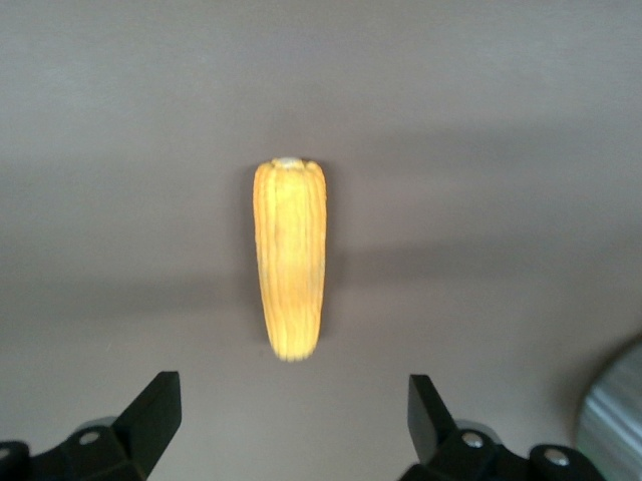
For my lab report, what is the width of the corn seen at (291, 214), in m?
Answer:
0.047
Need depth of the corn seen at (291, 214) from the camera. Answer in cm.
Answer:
25.5
